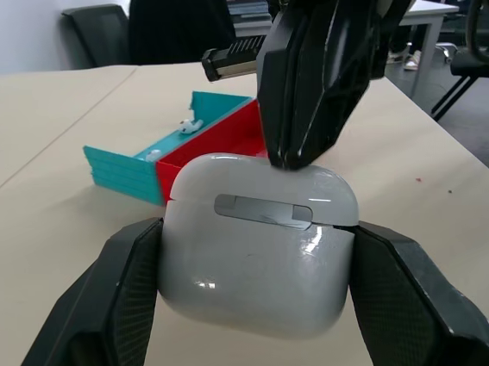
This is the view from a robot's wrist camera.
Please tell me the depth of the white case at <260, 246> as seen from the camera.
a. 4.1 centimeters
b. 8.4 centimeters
b
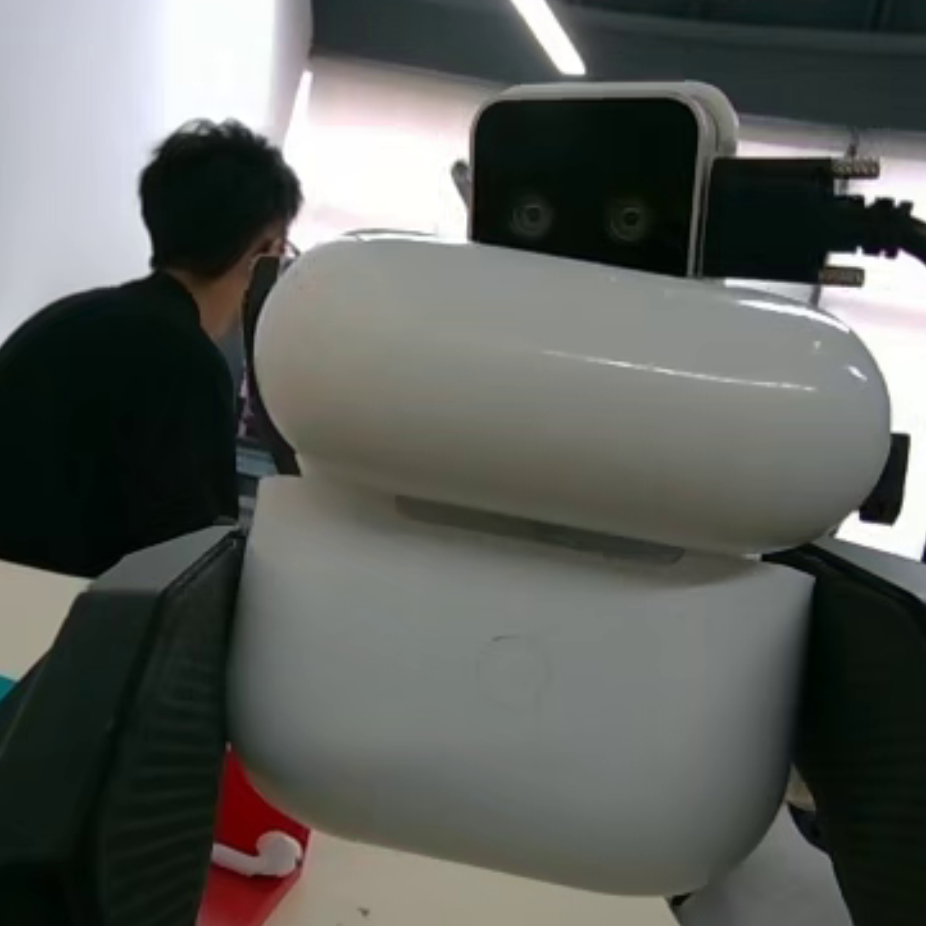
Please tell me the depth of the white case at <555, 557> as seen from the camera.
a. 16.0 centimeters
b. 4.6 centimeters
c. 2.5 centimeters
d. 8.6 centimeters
d
